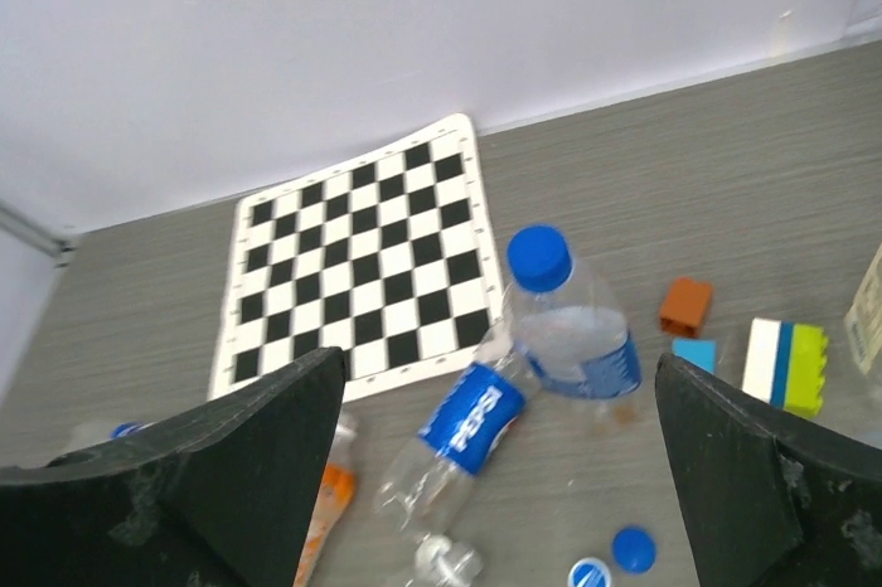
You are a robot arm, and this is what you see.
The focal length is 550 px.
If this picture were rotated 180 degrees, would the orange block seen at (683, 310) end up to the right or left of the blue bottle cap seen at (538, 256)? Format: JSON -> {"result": "left"}
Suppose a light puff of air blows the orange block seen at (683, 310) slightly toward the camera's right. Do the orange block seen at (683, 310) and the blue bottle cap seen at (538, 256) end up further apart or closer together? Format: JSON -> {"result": "further apart"}
